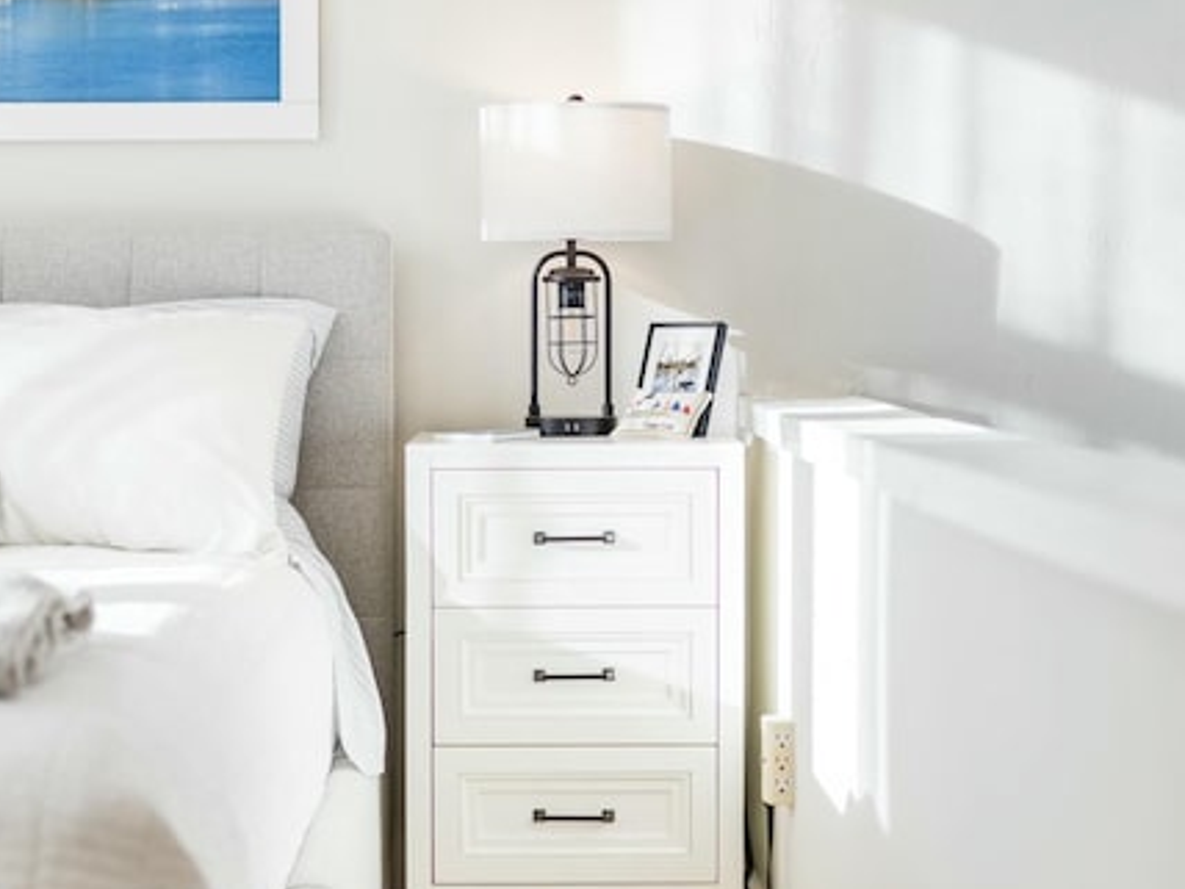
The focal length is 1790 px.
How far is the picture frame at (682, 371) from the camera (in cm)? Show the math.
Endpoints: (718, 320), (694, 437)
Physical size ≈ 20.2 cm
Size in the image = √((718 - 694)² + (437 - 320)²) = 119 px
Depth = focal length · physical size / size in the image = 1790 · 20.2 / 119 = 303.8 cm
